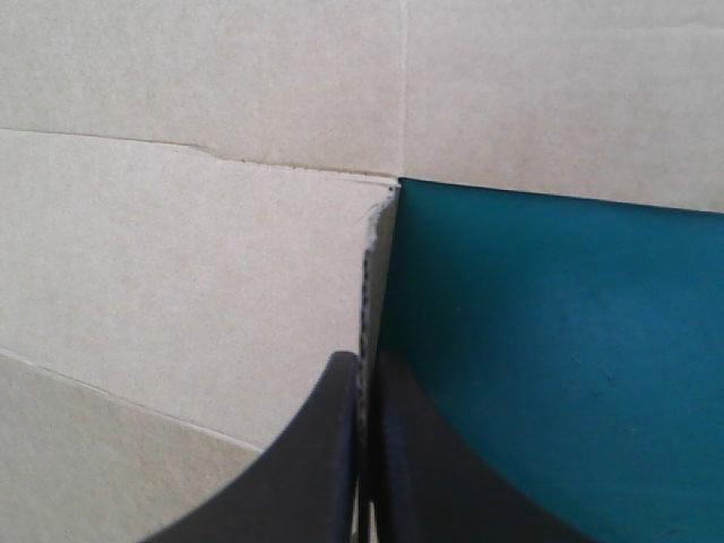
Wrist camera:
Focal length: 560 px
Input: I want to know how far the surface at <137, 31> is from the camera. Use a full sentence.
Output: From the viewpoint of this photo, the surface at <137, 31> is 0.207 m away.
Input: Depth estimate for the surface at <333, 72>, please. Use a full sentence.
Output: As far as I can tell, the surface at <333, 72> is 0.176 m from the camera.
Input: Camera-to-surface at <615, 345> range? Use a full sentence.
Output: The photo places the surface at <615, 345> at a depth of 0.158 m.
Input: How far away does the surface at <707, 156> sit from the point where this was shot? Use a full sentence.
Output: The estimated depth of the surface at <707, 156> from the camera is 0.137 m.
